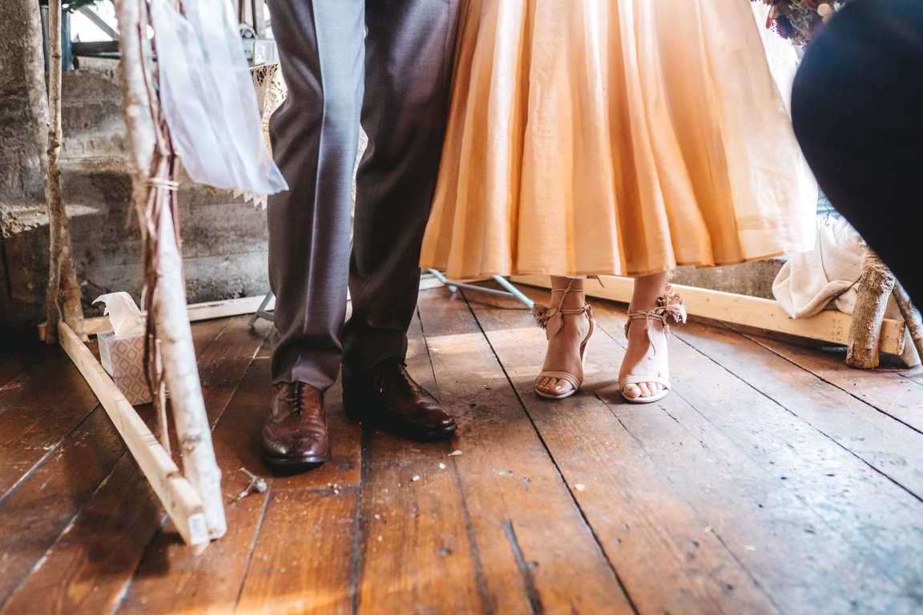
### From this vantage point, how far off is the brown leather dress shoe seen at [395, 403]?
136.3cm.

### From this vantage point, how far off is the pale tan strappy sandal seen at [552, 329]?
154.3cm.

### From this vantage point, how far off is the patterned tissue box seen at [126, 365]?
152.2cm.

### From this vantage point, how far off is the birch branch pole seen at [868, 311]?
164.6cm.

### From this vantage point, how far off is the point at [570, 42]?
133.0cm.

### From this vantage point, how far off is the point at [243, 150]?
102.6cm.

